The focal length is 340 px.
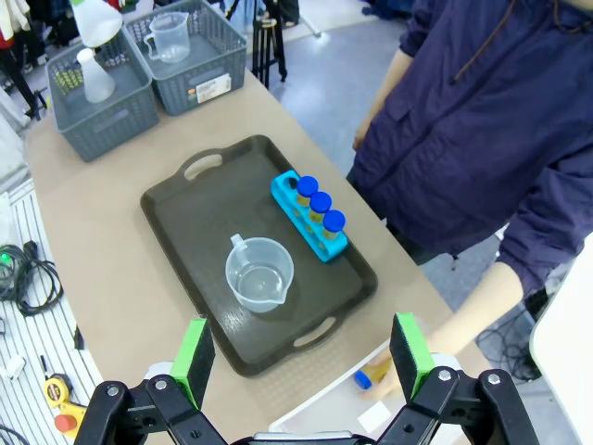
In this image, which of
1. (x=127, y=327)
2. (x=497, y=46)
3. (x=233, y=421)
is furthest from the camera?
(x=127, y=327)

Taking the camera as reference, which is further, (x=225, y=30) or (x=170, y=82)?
(x=225, y=30)

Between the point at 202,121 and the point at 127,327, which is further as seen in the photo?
the point at 202,121

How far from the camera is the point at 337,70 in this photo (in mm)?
2148

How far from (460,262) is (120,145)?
64.40 inches

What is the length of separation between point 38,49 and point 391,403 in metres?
3.123

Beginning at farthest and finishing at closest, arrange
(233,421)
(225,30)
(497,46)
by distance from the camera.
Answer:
(225,30) > (233,421) > (497,46)

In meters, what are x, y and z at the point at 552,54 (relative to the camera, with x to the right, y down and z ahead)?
(0.336, -0.229, 0.306)

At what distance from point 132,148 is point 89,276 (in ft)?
0.959

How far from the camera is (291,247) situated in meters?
0.604

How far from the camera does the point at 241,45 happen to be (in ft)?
2.193

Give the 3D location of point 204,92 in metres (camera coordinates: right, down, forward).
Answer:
(-0.209, -0.306, 0.695)

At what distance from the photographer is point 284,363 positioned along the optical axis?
52.5 centimetres

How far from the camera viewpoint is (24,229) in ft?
2.280

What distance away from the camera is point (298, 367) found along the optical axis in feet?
1.723

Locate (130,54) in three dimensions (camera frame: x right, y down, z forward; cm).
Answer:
(-42.4, -44.3, 70.1)

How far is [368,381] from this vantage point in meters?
0.510

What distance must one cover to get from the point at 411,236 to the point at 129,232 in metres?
0.593

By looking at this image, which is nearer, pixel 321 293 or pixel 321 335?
pixel 321 335

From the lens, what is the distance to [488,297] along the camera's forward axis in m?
0.430

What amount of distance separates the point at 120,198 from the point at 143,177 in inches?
2.52

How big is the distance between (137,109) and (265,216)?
0.352 metres

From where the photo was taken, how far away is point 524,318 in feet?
4.901
